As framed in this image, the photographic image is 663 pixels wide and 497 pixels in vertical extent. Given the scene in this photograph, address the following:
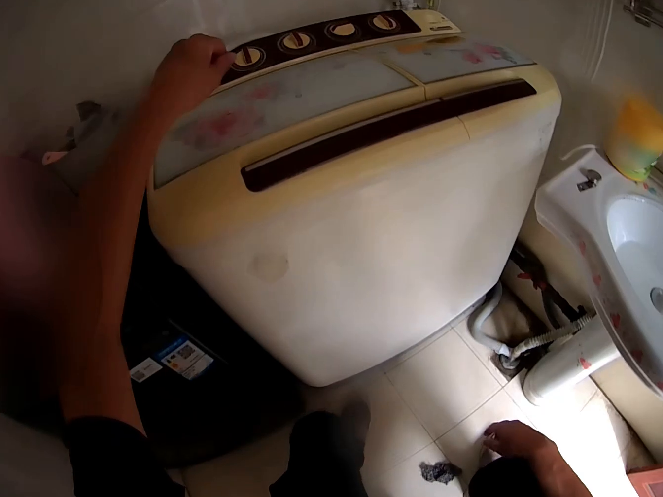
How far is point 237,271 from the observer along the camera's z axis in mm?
389

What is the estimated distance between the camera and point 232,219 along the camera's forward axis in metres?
0.340

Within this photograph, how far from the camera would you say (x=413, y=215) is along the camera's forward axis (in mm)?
429

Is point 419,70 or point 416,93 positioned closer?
point 416,93

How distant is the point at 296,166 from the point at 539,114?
0.447 meters

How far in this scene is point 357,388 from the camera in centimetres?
98.2

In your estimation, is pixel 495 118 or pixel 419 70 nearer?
pixel 495 118

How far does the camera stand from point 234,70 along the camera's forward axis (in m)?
0.520

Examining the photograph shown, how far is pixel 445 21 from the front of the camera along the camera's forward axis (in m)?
0.602

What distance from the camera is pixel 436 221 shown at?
46.4cm

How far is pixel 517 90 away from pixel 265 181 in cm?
44.6

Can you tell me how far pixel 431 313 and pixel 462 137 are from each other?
493mm

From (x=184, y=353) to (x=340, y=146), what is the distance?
387 millimetres

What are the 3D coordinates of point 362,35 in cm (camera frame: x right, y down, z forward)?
(6.3, -49.0, 57.0)

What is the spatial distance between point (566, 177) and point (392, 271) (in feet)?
1.148

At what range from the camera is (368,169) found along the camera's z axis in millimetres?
363

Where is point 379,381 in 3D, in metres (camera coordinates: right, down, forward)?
(0.161, 0.466, 0.977)

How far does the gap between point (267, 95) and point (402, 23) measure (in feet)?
1.435

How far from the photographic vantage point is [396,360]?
99.9 cm

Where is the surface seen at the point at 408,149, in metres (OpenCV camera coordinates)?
(0.097, -0.126, 0.363)
